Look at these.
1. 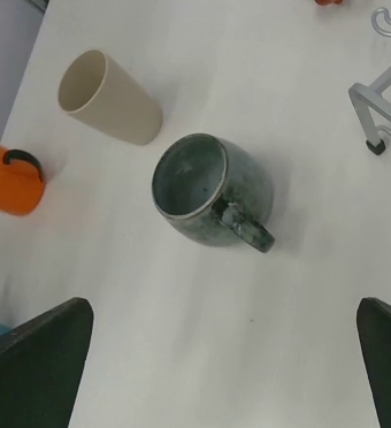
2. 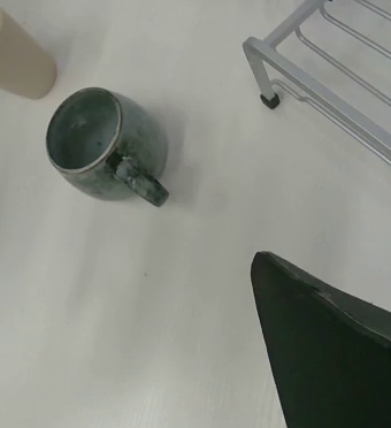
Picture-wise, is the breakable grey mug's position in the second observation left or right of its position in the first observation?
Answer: Left
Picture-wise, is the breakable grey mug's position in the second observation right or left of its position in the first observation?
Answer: Left
